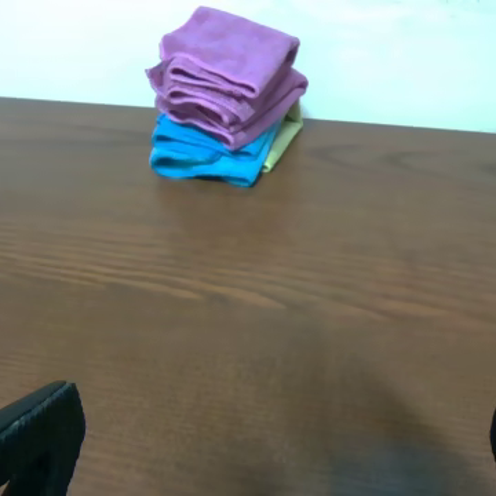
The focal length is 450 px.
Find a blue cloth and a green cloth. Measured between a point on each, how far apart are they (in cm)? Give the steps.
Blue cloth: at (190, 156), depth ≈ 45.2 cm
Green cloth: at (283, 139), depth ≈ 52.6 cm
Gap across the image ≈ 9.9 cm
Depth gap = 52.6 − 45.2 = 7.4 cm
Distance = √(gap across the image² + depth gap²) = √(9.9² + 7.4²) = 12.4 cm
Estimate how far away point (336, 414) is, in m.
0.264
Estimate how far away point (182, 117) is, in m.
0.433
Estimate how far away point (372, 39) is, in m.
0.564
